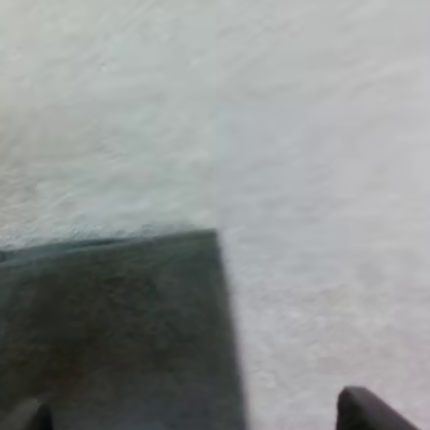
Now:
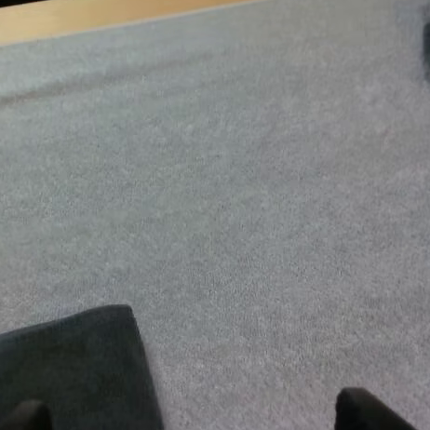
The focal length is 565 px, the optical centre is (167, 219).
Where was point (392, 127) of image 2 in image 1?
out of view
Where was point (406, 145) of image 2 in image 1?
out of view
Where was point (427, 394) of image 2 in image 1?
out of view
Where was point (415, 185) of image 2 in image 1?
out of view
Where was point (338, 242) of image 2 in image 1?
out of view
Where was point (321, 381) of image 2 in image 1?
out of view
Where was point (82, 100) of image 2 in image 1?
out of view
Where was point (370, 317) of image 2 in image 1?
out of view
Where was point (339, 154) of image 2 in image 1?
out of view
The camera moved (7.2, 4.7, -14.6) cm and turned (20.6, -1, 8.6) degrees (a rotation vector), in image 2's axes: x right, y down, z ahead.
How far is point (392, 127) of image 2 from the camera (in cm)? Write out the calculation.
In image 1: out of view, so can't triangulate
Depth ≈ 37.7 cm
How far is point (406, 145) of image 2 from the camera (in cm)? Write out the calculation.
In image 1: out of view, so can't triangulate
Depth ≈ 37.4 cm
